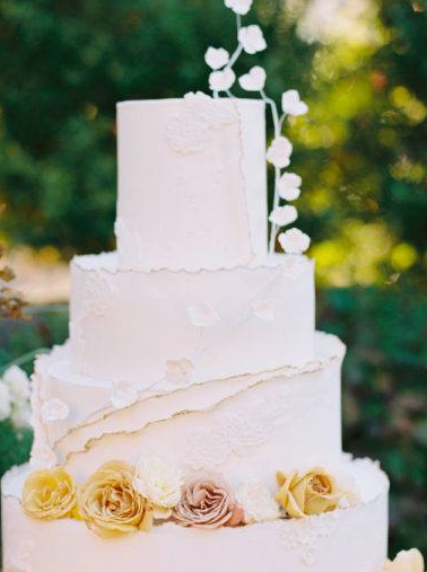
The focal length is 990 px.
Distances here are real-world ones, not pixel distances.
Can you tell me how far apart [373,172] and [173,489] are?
2800 mm

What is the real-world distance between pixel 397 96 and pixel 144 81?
3.85ft

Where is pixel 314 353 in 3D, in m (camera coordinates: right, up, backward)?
(0.23, -0.16, -2.27)

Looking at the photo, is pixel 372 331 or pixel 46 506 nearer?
pixel 46 506

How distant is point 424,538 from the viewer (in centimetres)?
364

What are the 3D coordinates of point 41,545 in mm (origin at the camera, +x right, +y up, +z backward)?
(-356, -536, -2033)

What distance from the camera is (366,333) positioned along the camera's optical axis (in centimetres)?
371

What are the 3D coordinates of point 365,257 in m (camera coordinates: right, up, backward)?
(0.70, 0.13, -4.56)

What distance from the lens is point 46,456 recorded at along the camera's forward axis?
85.4 inches

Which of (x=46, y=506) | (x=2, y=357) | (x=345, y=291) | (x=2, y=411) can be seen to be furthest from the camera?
(x=345, y=291)

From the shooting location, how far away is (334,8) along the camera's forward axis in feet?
16.2

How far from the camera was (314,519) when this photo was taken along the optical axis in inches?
77.6

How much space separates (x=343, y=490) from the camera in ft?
6.75

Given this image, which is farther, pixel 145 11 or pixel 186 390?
pixel 145 11

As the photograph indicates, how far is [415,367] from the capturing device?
3.71 metres

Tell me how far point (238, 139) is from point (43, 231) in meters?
2.25

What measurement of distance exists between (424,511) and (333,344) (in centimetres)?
154

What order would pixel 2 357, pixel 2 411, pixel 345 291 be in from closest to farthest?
pixel 2 411 < pixel 2 357 < pixel 345 291

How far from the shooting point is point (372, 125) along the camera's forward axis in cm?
448

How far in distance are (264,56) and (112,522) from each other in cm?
278

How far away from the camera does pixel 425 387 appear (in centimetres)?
371

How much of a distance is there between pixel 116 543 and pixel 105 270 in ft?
1.88

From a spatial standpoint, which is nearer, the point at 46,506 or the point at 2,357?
the point at 46,506
